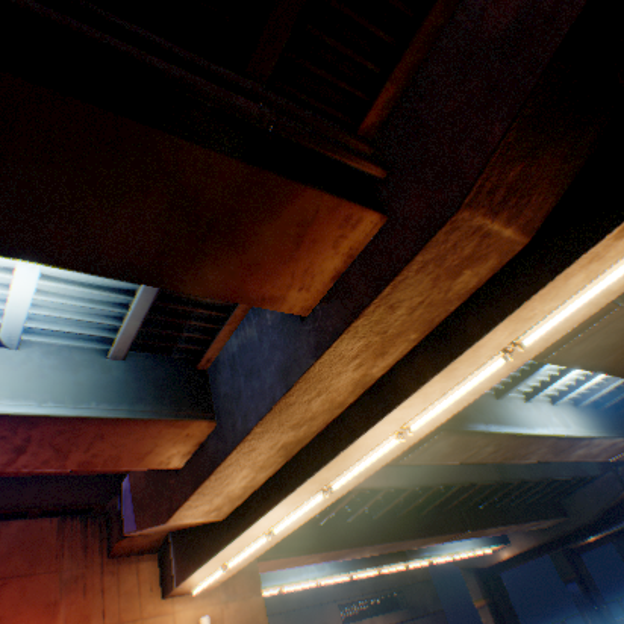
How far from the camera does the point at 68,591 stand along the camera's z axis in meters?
12.8

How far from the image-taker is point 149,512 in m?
11.7

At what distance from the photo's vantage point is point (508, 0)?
5.34 metres

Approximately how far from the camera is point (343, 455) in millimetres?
8647

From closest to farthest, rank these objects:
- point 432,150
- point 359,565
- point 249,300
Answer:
point 432,150 → point 249,300 → point 359,565

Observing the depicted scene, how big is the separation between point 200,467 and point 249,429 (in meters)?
2.10

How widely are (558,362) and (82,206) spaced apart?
10953mm

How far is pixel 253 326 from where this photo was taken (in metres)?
8.86

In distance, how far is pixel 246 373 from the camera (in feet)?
28.9

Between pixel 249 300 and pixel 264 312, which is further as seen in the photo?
pixel 264 312

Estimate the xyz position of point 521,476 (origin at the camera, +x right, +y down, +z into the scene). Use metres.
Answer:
(12.19, 9.57, 27.77)

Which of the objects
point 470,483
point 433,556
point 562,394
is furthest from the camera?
point 433,556

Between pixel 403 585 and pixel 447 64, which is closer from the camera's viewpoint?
pixel 447 64

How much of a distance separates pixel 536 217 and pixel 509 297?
105cm

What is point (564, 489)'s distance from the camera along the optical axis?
33759mm

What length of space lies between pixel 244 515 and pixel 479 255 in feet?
26.2

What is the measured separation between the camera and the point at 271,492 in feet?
33.1

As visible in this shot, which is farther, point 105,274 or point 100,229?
point 105,274

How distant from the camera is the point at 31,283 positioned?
729 centimetres

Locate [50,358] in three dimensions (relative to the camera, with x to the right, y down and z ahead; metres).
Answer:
(-4.59, 0.82, 8.51)

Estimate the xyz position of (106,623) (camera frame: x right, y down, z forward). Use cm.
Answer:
(-551, 837, 1273)

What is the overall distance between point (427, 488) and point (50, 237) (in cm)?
2286

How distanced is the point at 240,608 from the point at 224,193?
1413cm
